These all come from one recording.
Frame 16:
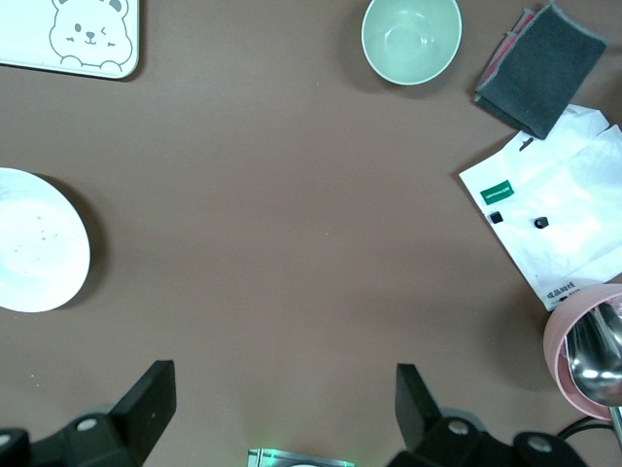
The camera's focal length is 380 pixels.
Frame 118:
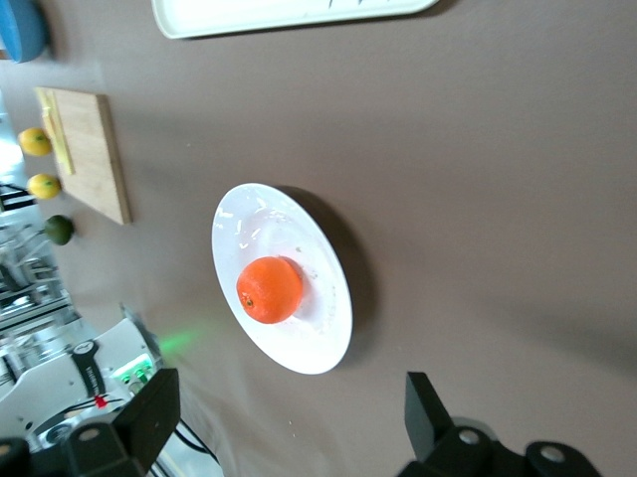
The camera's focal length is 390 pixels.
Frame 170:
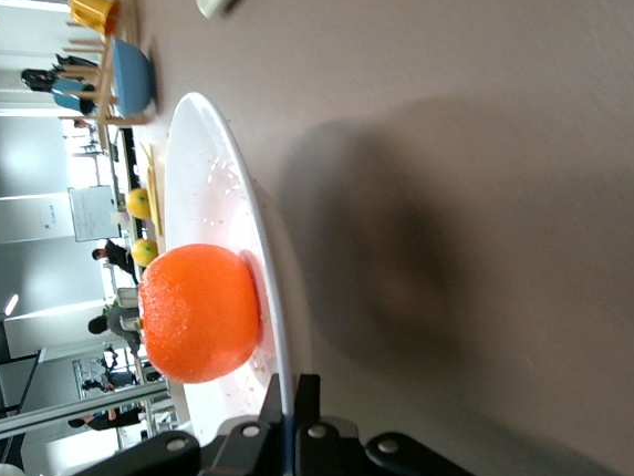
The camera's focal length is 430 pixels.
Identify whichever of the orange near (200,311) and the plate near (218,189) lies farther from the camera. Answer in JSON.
{"answer": "plate"}

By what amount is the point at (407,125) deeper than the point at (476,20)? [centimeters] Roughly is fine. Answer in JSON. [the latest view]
{"answer_cm": 4}

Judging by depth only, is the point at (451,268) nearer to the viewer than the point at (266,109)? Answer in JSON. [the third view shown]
{"answer": true}

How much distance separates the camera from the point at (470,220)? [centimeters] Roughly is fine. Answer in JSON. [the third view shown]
{"answer_cm": 14}

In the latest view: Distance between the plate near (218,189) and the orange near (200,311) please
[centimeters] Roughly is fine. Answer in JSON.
{"answer_cm": 8}

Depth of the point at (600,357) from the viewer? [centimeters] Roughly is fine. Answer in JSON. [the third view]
{"answer_cm": 11}

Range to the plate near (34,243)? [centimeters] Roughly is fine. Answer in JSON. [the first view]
{"answer_cm": 59}

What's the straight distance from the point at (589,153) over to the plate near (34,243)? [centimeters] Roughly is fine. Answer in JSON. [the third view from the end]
{"answer_cm": 84}

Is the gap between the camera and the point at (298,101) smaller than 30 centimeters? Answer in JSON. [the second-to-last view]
{"answer": false}

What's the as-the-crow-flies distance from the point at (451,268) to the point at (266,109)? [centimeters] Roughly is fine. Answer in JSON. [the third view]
{"answer_cm": 20}

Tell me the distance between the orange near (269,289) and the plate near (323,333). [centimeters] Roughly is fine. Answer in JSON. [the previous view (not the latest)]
{"answer_cm": 8}

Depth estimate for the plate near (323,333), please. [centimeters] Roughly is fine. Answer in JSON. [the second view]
{"answer_cm": 42}

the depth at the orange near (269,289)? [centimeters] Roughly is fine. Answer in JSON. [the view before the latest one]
{"answer_cm": 40}

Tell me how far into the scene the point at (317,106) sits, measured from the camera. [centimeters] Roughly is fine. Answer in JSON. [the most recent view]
{"answer_cm": 23}

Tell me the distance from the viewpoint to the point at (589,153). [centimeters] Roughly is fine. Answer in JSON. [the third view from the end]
{"answer_cm": 52}

